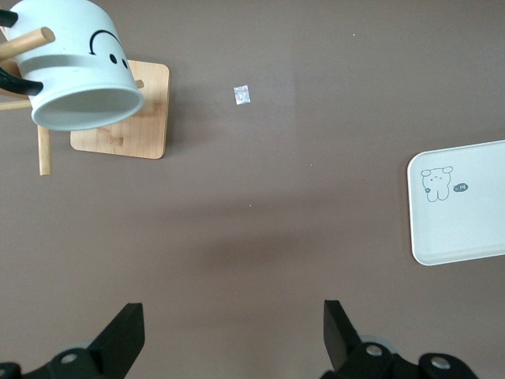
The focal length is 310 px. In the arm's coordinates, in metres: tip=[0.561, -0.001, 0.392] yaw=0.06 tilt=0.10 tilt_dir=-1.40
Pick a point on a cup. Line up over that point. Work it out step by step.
Cup: at (80, 64)
Where the gripper would land: (246, 186)
Gap right in the picture ~ -0.120 m
Gap up in the picture ~ 0.149 m
Picture right, in the arm's axes = (cos(yaw), sin(yaw)) = (cos(0.06), sin(0.06)) = (0.998, 0.060)
Picture up, in the arm's axes = (-sin(yaw), cos(yaw)) = (-0.060, 0.998)
Move = gap right * picture right + gap up * picture up = -0.120 * (0.998, 0.060) + 0.149 * (-0.060, 0.998) = (-0.129, 0.142) m
Target = tip + move = (0.561, -0.001) + (-0.129, 0.142) = (0.432, 0.141) m
Length of the move = sqrt((-0.129)**2 + 0.142**2) = 0.192 m
Lined up to begin with (within 0.02 m)? 0.192 >= 0.02, so no
